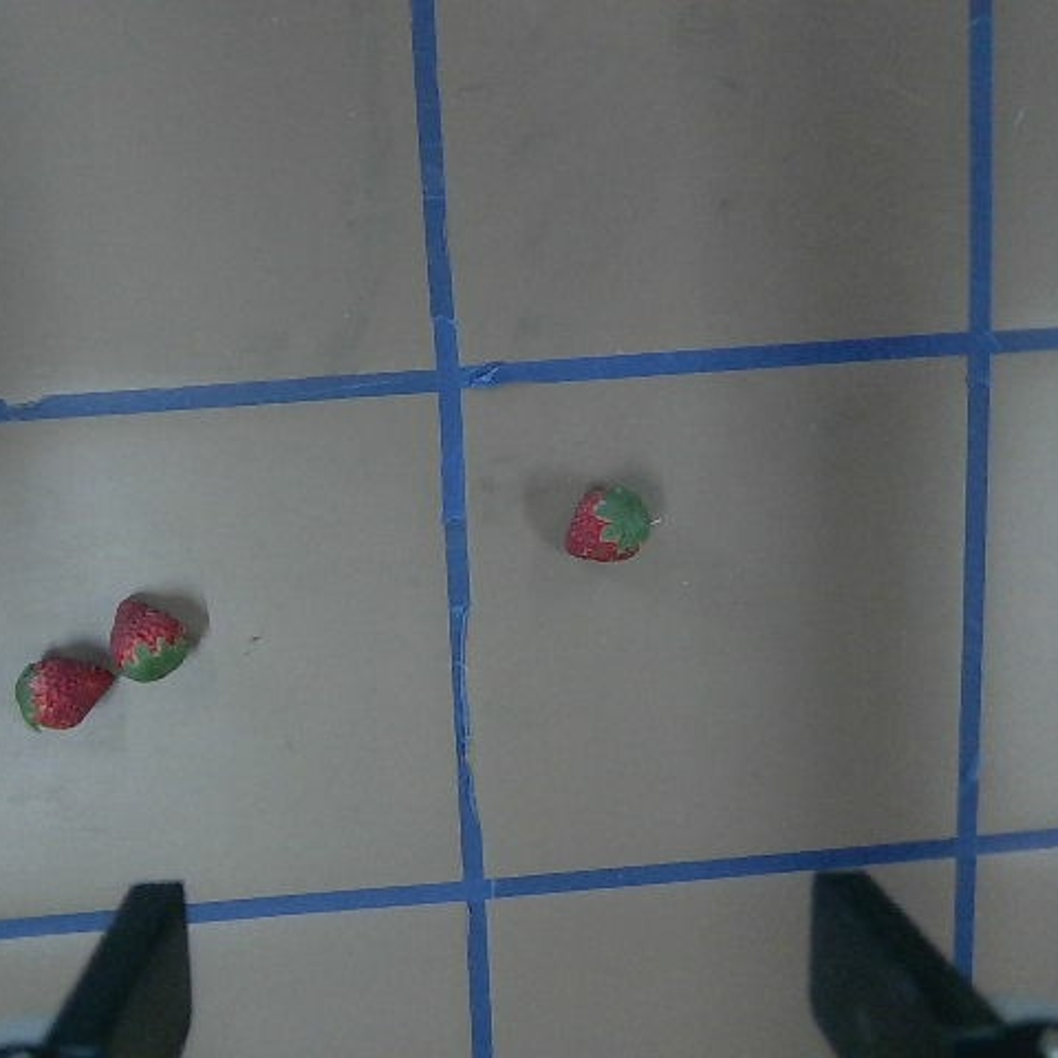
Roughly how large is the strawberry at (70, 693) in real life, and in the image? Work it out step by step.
Real size: about 3.6 cm
Opposite edges: (16, 693), (104, 693)
Size in pixels = 104 - 16 = 88 px
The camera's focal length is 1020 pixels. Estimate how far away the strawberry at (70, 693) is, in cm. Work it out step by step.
Distance = focal length * real size / size in pixels = 1020 * 3.6 / 88 = 41.7 cm
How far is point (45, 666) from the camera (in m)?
0.435
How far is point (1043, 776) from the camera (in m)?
0.485
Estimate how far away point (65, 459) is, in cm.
44.1
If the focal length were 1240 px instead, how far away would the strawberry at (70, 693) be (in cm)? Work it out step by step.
Distance = focal length * real size / size in pixels = 1240 * 3.6 / 88 = 50.7 cm
